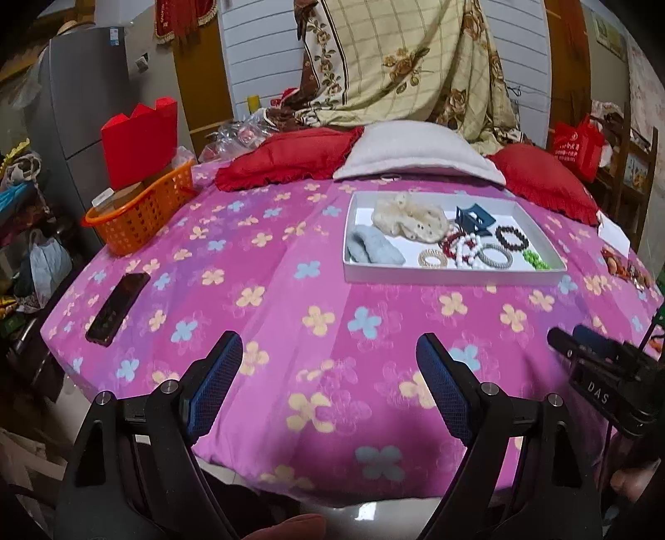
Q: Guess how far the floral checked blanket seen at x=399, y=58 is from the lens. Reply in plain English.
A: The estimated depth of the floral checked blanket seen at x=399, y=58 from the camera is 75.8 cm.
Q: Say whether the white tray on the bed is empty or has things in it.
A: It has things in it.
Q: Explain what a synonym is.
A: A synonym is a word that means the same or nearly the same as another word.
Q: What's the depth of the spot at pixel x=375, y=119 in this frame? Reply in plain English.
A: Along the camera's viewing axis, the spot at pixel x=375, y=119 is 87.7 cm out.
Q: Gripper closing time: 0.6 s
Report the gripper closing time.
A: 0.6 s
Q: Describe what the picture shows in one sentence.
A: A bed with a flowery purple-pink cover holds a white tray of hair ties and bracelets, a phone, an orange basket and some pillows, with black gripper jaws in the foreground.
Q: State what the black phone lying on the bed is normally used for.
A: It is normally used for making calls, sending messages and running apps.
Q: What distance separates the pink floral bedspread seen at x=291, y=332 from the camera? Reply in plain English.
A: The pink floral bedspread seen at x=291, y=332 appears at a camera distance of 27.5 cm.
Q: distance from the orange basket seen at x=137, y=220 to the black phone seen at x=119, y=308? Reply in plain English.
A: The Euclidean distance from the orange basket seen at x=137, y=220 to the black phone seen at x=119, y=308 measures 20.5 cm.
